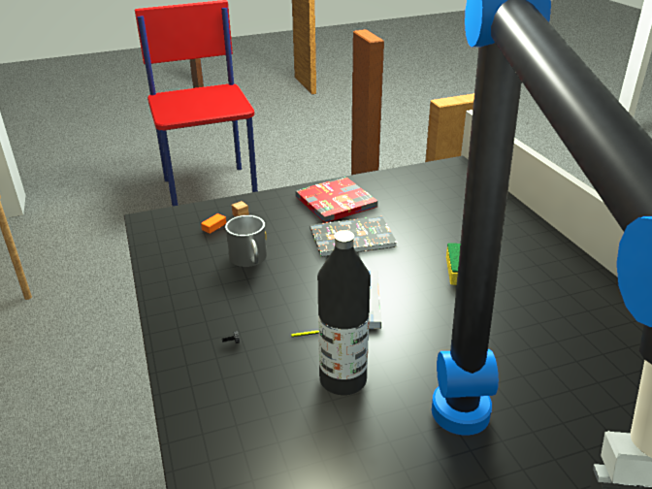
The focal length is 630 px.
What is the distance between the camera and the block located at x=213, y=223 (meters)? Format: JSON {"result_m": 1.60}
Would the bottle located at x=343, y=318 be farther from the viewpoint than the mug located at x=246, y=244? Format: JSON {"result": false}
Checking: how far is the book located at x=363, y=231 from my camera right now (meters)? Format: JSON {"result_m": 1.57}
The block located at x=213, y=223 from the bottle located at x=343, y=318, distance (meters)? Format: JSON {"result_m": 0.67}
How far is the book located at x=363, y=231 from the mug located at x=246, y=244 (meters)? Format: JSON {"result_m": 0.31}
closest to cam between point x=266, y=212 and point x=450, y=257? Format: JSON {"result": "point x=450, y=257"}
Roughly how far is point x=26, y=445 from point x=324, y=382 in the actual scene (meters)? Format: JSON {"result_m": 1.15}
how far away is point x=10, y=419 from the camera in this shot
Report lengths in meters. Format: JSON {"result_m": 1.89}
